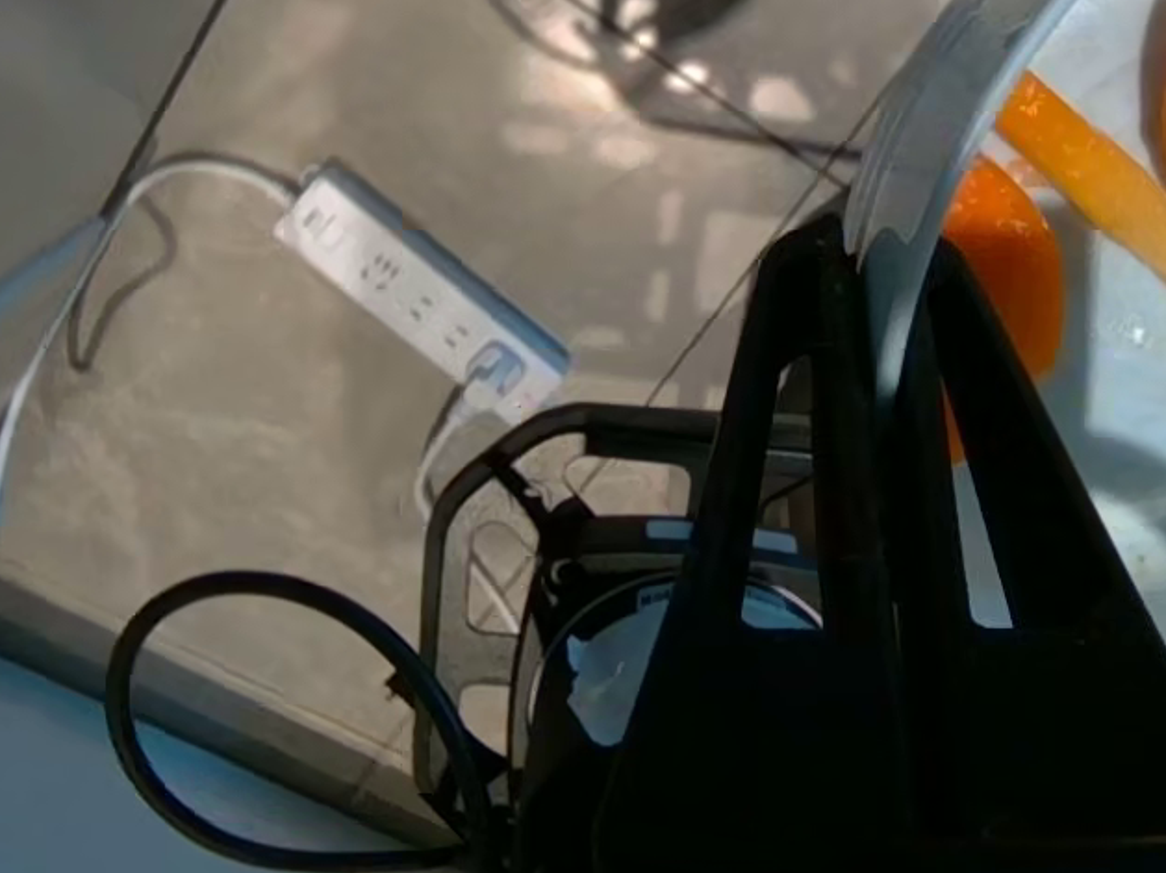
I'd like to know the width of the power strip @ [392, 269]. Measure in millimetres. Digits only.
63
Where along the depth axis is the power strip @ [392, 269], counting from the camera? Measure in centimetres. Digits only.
79.9
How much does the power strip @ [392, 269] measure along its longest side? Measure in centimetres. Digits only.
21.2
